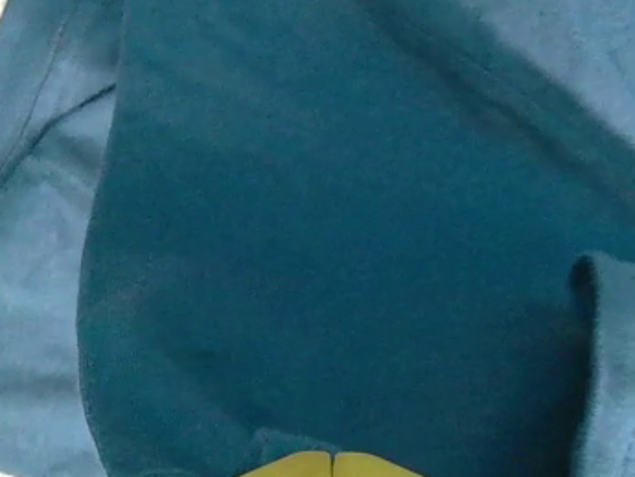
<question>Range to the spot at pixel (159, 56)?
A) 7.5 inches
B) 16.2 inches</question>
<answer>A</answer>
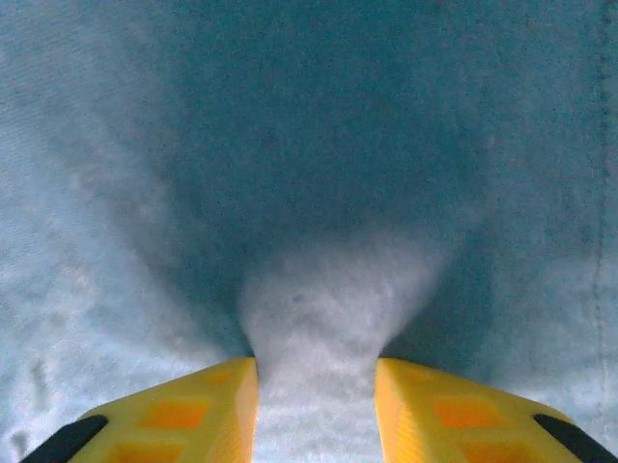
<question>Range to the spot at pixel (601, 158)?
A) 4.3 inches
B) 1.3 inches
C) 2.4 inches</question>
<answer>C</answer>
